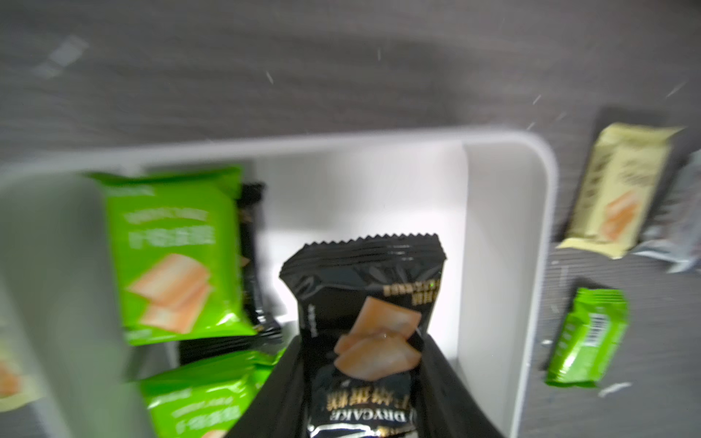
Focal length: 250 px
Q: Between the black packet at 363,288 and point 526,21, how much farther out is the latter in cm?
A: 6.1 centimeters.
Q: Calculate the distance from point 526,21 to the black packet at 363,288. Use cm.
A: 16.0 centimeters.
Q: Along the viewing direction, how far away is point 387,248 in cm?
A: 7.8 centimeters.
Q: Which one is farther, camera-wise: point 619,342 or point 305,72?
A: Point 619,342.
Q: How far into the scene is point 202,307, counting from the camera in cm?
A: 10.3 centimeters.
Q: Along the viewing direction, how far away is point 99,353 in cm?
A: 9.5 centimeters.
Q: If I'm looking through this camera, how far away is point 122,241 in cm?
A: 9.2 centimeters.
